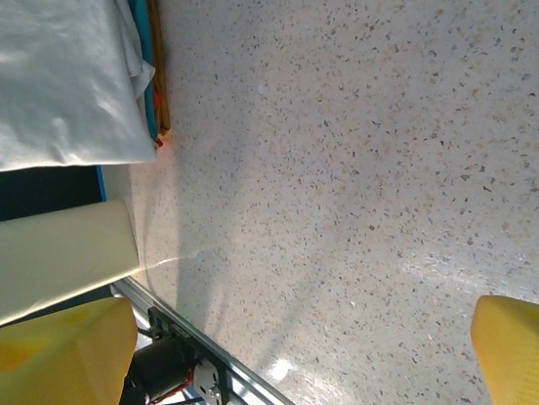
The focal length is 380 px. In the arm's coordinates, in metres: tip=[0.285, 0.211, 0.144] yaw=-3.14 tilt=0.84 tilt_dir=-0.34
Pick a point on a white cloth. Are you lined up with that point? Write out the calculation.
White cloth: pixel (62, 62)
Going straight down, the gripper lands at: (503, 205)
Offset right in the image ≈ -0.366 m
Offset up in the image ≈ 0.087 m
Image right, in the arm's axes = (cos(yaw), sin(yaw)) = (cos(-3.14), sin(-3.14)) = (-1.000, -0.002)
Image up, in the arm's axes = (-sin(yaw), cos(yaw)) = (0.002, -1.000)
Move = offset right × image right + offset up × image up = -0.366 × (-1.000, -0.002) + 0.087 × (0.002, -1.000) = (0.366, -0.086) m
Target = tip + move = (0.285, 0.211) + (0.366, -0.086) = (0.651, 0.125) m
Distance to move = √(0.366² + (-0.086)²) = 0.376 m
Lined up (within 0.02 m)? 0.376 ≥ 0.02, so no
